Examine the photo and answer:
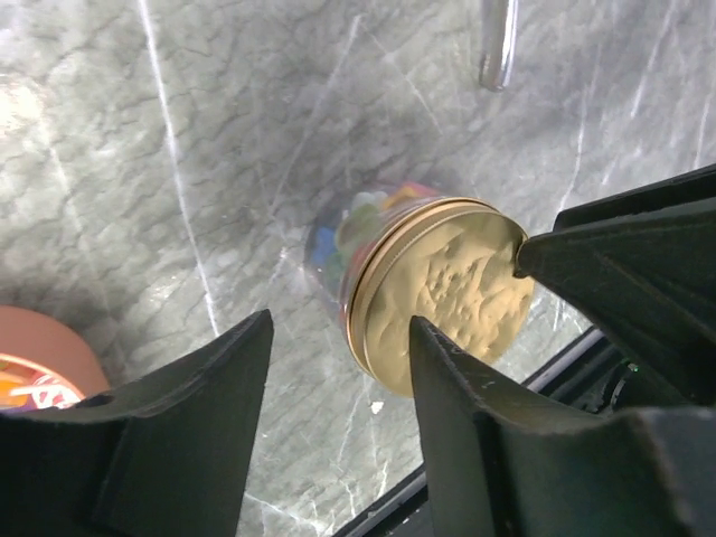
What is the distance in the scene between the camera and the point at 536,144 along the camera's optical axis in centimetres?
25.0

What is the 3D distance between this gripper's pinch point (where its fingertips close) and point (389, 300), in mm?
20

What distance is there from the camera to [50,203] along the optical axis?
0.529ft

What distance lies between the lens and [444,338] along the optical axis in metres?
0.118

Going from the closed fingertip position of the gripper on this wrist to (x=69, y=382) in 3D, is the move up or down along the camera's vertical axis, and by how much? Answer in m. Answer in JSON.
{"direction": "down", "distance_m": 0.019}

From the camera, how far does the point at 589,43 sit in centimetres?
24.2

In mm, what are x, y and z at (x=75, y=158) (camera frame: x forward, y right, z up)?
(160, -104, 42)

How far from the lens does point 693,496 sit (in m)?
0.030

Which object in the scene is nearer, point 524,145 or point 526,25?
point 526,25

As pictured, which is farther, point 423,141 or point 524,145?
point 524,145

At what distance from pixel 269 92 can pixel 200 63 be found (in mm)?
28

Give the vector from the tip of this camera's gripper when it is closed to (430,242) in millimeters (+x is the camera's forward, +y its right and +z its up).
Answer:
(4, 32, 28)

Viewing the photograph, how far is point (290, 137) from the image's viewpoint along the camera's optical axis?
0.624 feet

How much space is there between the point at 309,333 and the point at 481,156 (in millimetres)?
133

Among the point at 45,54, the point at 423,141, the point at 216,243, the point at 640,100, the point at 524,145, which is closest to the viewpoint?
the point at 45,54

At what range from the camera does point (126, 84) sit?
0.520ft

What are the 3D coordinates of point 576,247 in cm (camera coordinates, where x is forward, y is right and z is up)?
(15.0, 7.6, 0.8)

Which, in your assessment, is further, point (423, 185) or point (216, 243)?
point (423, 185)

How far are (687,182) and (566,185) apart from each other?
12.1 centimetres

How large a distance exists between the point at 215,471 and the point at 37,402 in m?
0.113

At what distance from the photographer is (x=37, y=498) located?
4.5 centimetres

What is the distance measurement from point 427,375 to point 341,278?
71mm

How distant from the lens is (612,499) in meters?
0.037

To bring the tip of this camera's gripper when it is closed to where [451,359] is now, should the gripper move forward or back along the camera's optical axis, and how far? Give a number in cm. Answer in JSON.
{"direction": "back", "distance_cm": 4.9}

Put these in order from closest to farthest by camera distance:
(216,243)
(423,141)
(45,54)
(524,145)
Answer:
1. (45,54)
2. (216,243)
3. (423,141)
4. (524,145)

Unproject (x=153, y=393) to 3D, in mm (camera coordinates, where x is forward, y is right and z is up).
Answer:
(79, -37, -22)

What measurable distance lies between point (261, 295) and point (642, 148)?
26.8cm
